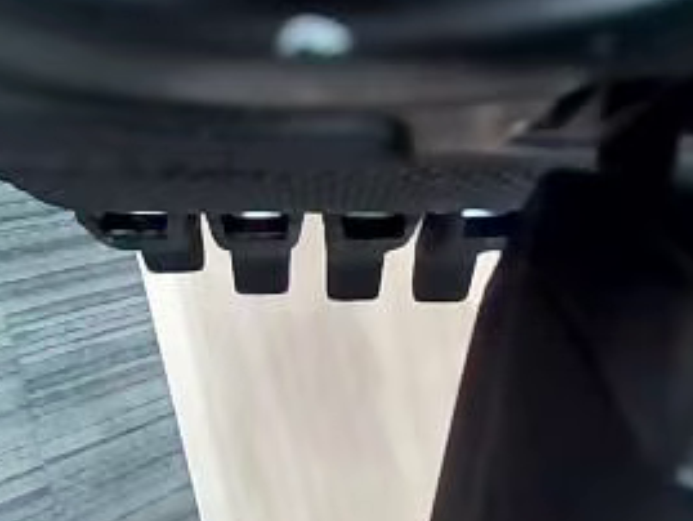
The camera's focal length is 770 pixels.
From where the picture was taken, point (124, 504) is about 60.9 cm away.
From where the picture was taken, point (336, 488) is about 66.0 cm away.
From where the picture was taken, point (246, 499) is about 60.7 cm away.
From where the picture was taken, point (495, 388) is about 6.0 cm away.
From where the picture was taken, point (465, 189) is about 7.8 cm away.
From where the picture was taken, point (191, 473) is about 65.1 cm away.
